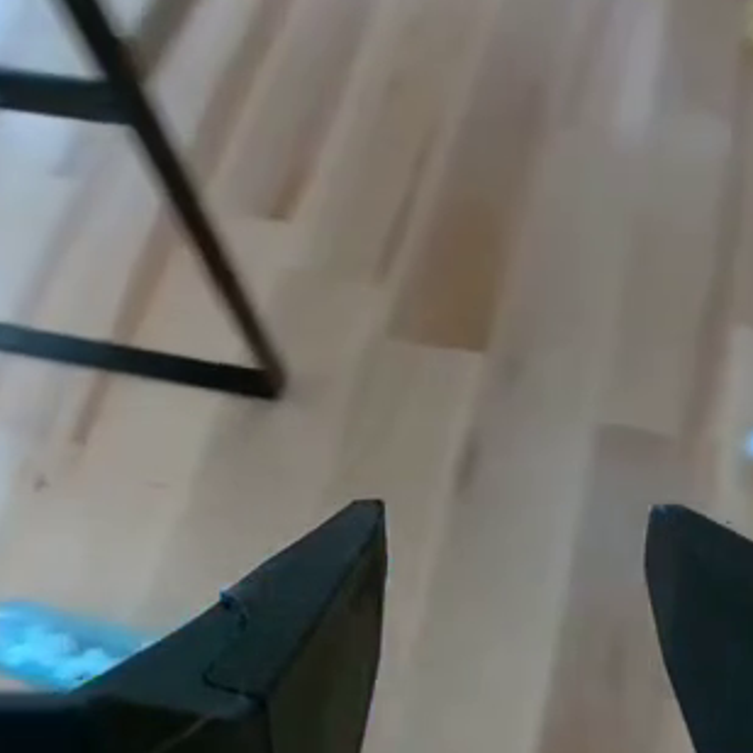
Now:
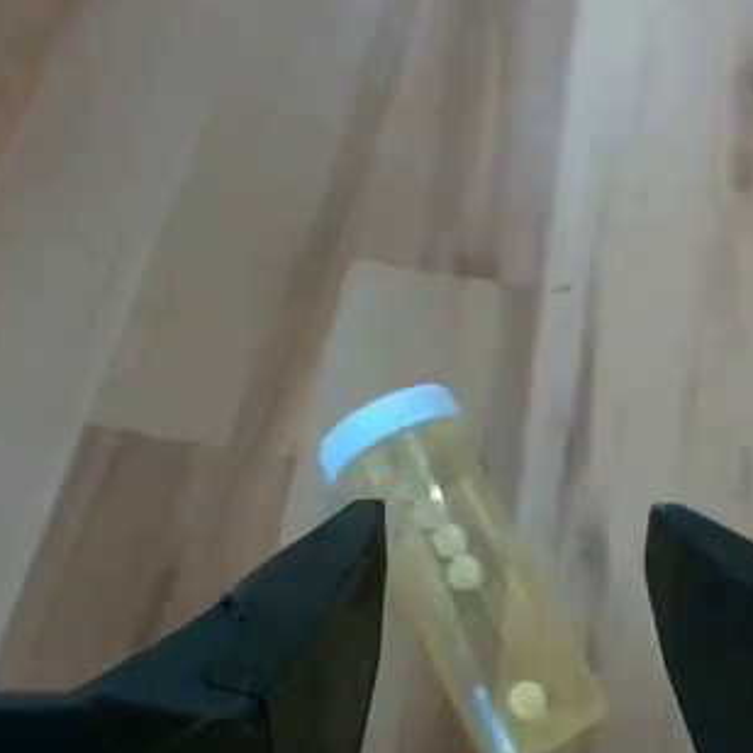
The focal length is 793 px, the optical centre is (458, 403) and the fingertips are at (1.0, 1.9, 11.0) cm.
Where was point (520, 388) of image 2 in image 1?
out of view
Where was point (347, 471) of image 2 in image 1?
out of view
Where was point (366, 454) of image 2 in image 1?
out of view
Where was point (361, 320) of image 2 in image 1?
[745, 363]
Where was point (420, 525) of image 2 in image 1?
out of view
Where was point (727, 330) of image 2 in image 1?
out of view
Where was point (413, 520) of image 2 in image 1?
out of view
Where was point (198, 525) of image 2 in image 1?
[669, 486]
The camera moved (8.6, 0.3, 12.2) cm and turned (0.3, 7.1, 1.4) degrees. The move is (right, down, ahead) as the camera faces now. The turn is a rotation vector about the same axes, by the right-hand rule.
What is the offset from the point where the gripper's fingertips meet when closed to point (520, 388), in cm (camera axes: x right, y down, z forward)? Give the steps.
Same point in image 1: out of view, so can't triangulate
Estimated depth ≈ 16.3 cm
Right of the camera = (x − centre x) × depth / focal length = (520 − 458) × 16.3 / 793 = 1.3 cm
Down from the camera = (y − centre y) × depth / focal length = (388 − 403) × 16.3 / 793 = -0.3 cm
From the fingertips = (right, down, depth) − fingertips = (1.3, -0.3, 16.3) − (1.0, 1.9, 11.0) = (0.3, -2.2, 5.3) cm
Between the fingers? no
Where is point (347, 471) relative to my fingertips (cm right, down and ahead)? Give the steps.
Same point in image 1: out of view, so can't triangulate
Estimated depth ≈ 13.7 cm
Right of the camera = (x − centre x) × depth / focal length = (347 − 458) × 13.7 / 793 = -1.9 cm
Down from the camera = (y − centre y) × depth / focal length = (471 − 403) × 13.7 / 793 = 1.2 cm
From the fingertips = (right, down, depth) − fingertips = (-1.9, 1.2, 13.7) − (1.0, 1.9, 11.0) = (-2.9, -0.7, 2.7) cm
Between the fingers? no
